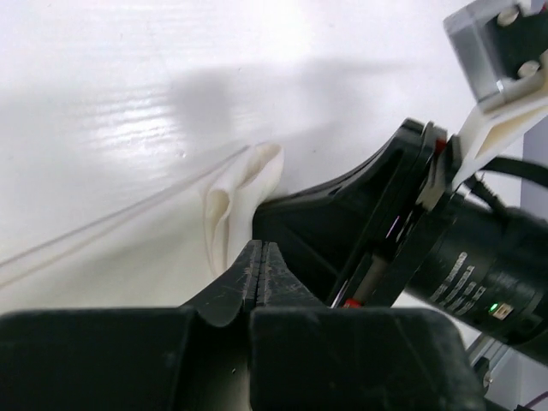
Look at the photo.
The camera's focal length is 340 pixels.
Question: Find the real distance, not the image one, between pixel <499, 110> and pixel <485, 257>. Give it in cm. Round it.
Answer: 6

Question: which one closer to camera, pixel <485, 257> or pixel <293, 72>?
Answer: pixel <485, 257>

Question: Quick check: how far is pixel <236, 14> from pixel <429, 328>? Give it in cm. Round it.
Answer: 23

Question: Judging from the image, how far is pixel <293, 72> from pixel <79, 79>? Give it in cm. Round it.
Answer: 14

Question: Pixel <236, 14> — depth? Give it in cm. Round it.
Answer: 21

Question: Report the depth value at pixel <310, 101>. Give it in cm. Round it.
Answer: 26

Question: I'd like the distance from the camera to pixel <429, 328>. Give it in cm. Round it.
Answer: 3

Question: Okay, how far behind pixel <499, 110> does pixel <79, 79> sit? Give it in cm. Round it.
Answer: 4

